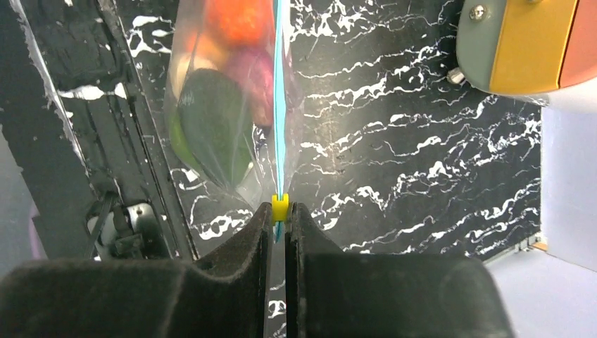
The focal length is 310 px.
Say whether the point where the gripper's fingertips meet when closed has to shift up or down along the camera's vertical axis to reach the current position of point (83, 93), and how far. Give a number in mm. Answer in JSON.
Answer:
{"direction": "up", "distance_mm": 100}

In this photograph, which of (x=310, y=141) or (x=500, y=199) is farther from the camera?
(x=500, y=199)

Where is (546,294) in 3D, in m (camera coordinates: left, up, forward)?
(-0.482, -0.238, 0.587)

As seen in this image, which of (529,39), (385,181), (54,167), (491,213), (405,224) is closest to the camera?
(54,167)

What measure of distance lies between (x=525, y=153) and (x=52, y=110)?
77.7cm

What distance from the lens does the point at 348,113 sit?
44.2cm

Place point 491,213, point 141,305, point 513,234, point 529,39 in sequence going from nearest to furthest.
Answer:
point 141,305
point 529,39
point 491,213
point 513,234

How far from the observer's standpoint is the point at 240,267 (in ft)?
0.235

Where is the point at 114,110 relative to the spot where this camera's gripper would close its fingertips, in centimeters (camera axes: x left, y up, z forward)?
(19.5, 8.5, 18.4)

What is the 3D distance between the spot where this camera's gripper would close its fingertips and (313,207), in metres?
0.302

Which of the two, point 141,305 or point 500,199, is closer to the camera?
point 141,305

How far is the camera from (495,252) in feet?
2.084

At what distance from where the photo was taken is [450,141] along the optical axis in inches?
20.84

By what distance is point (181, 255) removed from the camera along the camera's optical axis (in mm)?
390

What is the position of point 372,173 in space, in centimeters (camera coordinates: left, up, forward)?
(-11.4, -0.2, 47.7)

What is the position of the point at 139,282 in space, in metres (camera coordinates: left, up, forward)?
(0.017, -0.011, 0.031)

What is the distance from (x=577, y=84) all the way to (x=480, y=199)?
0.301 metres

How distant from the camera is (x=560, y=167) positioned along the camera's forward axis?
62.8 cm

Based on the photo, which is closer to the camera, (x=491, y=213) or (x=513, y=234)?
(x=491, y=213)

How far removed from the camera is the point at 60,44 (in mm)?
304

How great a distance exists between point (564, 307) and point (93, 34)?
838 millimetres

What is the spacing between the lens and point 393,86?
464 mm

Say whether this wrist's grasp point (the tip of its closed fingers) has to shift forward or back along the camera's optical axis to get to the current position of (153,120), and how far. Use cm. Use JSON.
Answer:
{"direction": "forward", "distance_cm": 20.0}

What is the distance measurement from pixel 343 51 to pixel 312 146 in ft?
0.452

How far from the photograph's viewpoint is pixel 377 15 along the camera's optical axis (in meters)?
0.432

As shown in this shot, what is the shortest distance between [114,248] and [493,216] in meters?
0.661

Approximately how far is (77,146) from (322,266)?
374mm
